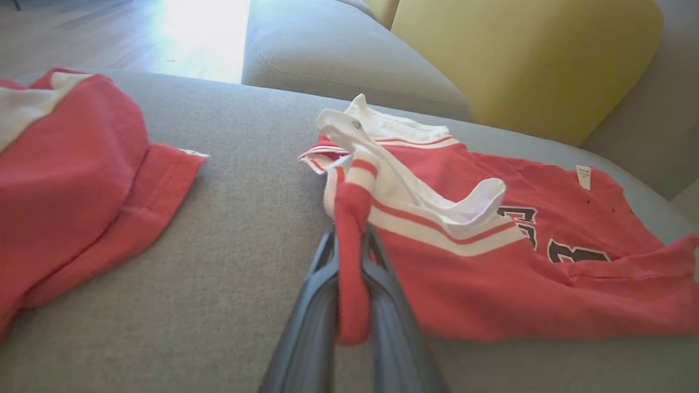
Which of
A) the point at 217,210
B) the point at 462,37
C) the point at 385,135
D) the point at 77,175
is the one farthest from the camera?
the point at 462,37

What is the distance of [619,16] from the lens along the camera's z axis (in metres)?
0.517

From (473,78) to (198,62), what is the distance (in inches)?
47.33

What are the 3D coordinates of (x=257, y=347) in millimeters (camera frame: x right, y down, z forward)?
(-45, 78, 131)

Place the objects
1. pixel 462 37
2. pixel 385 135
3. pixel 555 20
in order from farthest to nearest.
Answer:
pixel 462 37, pixel 555 20, pixel 385 135

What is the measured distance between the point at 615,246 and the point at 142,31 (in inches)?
76.98

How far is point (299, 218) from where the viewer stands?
192 mm

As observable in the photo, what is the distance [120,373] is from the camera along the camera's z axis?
110 mm

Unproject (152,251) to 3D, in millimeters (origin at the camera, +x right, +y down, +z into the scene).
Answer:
(-111, 35, 150)

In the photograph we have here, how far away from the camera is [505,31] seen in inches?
26.12

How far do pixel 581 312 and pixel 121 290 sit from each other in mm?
258

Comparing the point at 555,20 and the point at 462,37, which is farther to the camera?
the point at 462,37

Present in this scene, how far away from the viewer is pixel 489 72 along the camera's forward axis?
69.7 centimetres

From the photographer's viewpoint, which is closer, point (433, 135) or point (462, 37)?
point (433, 135)

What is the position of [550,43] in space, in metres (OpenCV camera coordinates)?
(0.448, -0.323, 0.570)

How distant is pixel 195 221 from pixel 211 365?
0.282ft

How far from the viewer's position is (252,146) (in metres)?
0.242

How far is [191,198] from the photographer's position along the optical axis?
7.18 inches

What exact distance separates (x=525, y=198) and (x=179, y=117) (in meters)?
0.345

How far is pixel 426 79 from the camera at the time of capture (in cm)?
69.2

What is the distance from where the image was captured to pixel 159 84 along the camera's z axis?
1.000 feet

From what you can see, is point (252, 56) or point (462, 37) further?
point (462, 37)

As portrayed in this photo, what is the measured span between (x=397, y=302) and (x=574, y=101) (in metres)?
0.818
